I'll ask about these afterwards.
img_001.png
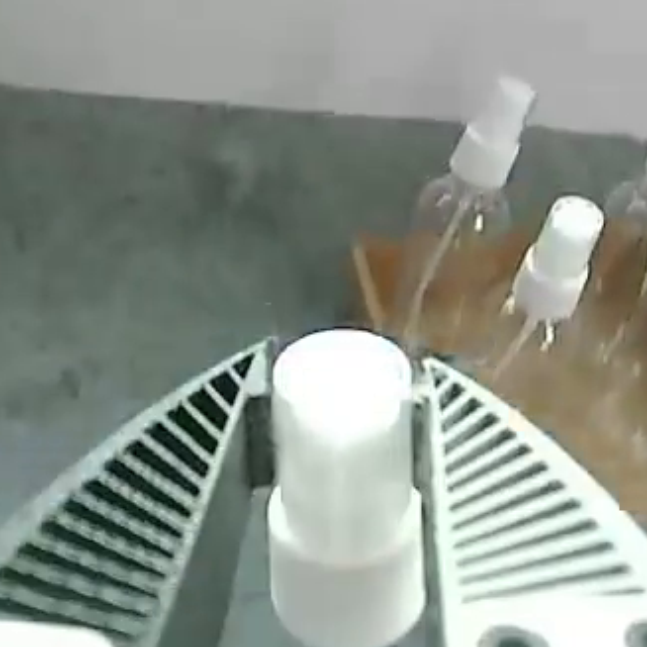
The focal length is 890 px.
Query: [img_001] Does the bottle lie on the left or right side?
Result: right
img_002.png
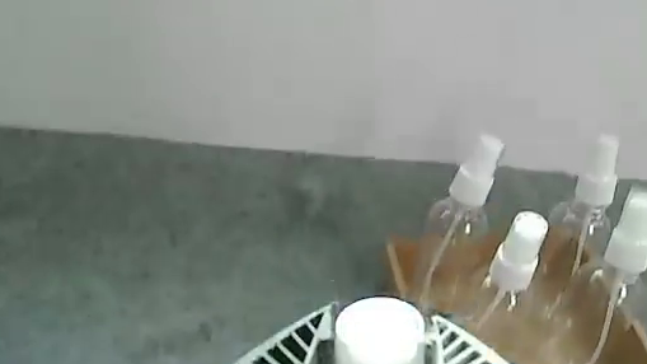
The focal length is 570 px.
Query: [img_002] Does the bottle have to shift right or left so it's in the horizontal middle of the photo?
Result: left
